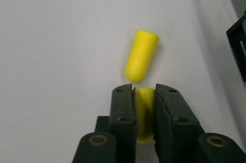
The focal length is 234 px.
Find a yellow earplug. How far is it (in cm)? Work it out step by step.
Position in the image: (145, 118)
Opposite edges: (144, 88), (144, 143)
Span in the image = 143 - 88 = 55 px
Physical span ≈ 2.1 cm
Depth = focal length × physical span / span in the image = 234 × 2.1 / 55 = 8.9 cm
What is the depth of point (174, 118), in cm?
7.1
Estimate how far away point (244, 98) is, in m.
0.113
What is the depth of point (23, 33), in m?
0.129
